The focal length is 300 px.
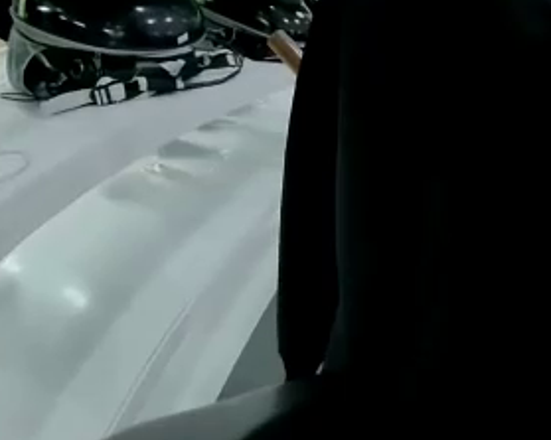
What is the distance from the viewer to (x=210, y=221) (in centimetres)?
92.4

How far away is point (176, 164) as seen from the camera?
1.174 metres

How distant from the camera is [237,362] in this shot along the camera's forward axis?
92.9cm

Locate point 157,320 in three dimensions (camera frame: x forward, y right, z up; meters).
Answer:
(0.683, -0.266, -0.211)

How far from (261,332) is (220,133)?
2.795 feet

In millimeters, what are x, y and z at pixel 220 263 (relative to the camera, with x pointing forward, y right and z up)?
(801, -140, -107)

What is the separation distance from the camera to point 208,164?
116.6 centimetres

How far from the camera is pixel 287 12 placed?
81.7 centimetres

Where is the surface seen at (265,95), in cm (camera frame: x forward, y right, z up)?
(72.0, -3.7, 29.3)

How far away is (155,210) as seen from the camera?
97.1 centimetres

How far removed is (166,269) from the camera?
2.593 feet

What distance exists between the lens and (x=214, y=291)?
76.6cm

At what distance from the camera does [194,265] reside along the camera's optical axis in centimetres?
79.9
